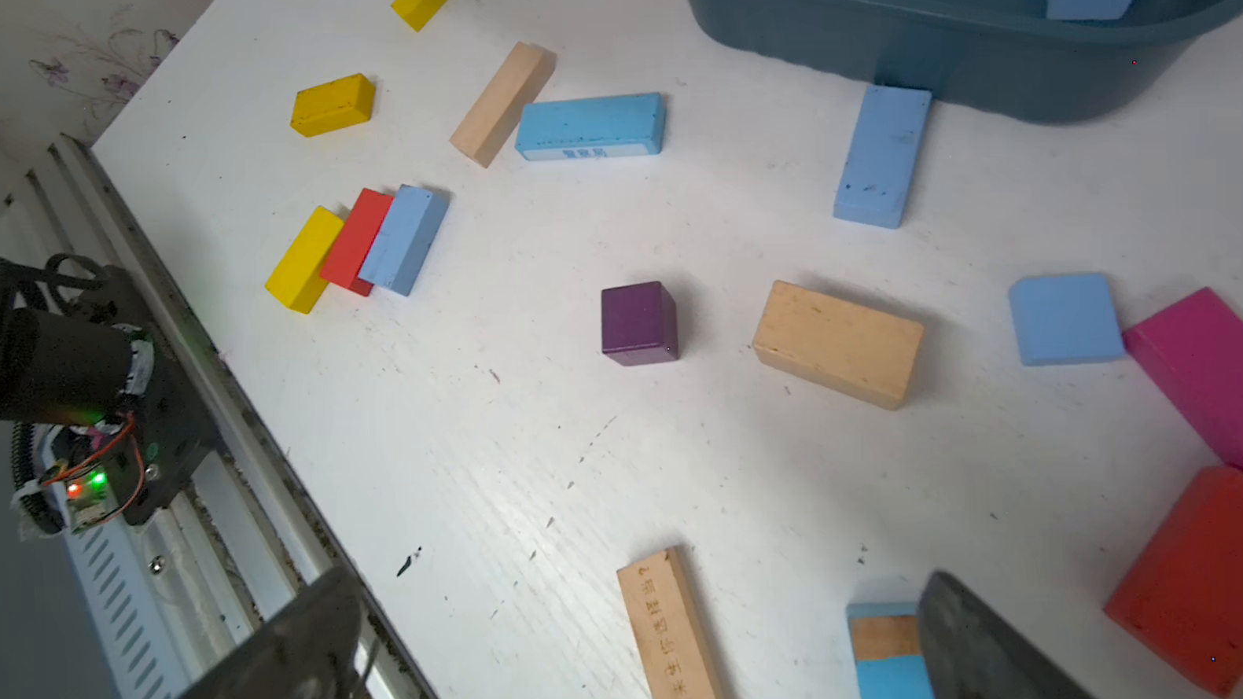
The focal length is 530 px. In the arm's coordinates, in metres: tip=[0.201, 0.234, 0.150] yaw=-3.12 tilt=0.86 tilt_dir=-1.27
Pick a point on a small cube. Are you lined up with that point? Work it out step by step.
Small cube: pixel (1067, 319)
Where the gripper would land if lowered straight down: (744, 551)
Offset right in the picture ≈ 0.129 m
Offset up in the picture ≈ 0.080 m
Picture right, in the arm's axes = (cos(yaw), sin(yaw)) = (cos(-3.12), sin(-3.12)) = (-1.000, -0.022)
Picture up, in the arm's axes = (-sin(yaw), cos(yaw)) = (0.022, -1.000)
Move = offset right × picture right + offset up × picture up = 0.129 × (-1.000, -0.022) + 0.080 × (0.022, -1.000) = (-0.127, -0.083) m
New position = tip + move = (0.201, 0.234) + (-0.127, -0.083) = (0.074, 0.151) m
Length of the move = √((-0.127)² + (-0.083)²) = 0.152 m
Lined up (within 0.02 m)? 0.152 ≥ 0.02, so no
